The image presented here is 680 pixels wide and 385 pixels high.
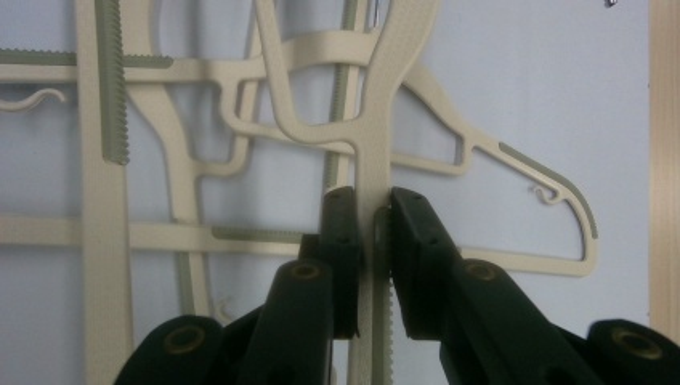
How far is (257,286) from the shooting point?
0.178 metres

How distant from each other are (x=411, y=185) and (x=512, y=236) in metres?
0.090

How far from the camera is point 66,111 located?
15.2 cm

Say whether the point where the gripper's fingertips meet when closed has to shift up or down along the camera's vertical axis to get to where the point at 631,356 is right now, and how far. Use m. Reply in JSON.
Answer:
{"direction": "down", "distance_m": 0.018}

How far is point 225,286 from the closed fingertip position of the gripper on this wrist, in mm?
98

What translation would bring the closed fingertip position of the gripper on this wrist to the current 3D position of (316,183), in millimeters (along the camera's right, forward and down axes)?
(-21, 79, -11)

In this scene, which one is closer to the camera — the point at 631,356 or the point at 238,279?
the point at 631,356

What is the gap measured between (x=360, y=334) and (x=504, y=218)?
0.622 feet

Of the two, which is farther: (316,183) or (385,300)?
(316,183)

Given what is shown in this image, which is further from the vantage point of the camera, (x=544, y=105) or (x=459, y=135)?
(x=544, y=105)

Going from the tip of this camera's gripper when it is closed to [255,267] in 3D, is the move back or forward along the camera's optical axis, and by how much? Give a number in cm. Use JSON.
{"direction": "forward", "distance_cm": 6.6}

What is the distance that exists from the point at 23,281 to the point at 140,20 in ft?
0.411

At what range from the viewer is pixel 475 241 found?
230mm

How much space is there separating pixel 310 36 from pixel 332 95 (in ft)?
0.108

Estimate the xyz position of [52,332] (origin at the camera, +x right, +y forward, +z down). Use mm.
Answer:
(-122, 148, 60)

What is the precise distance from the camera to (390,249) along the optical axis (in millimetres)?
90

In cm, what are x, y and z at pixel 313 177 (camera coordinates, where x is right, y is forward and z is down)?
(-1.4, 19.1, -0.8)

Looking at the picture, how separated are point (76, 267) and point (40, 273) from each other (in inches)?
0.49

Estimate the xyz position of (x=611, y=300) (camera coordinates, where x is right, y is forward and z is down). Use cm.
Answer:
(22.1, 28.0, 8.8)

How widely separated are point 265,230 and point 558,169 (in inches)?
8.76

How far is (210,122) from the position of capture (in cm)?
17.3

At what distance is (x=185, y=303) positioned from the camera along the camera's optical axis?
0.536 ft

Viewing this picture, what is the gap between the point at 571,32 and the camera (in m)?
0.272

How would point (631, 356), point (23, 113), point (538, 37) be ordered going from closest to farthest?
point (631, 356)
point (23, 113)
point (538, 37)

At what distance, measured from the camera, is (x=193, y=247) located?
167 mm

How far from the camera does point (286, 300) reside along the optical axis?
6.2cm

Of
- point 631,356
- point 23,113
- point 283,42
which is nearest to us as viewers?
point 631,356
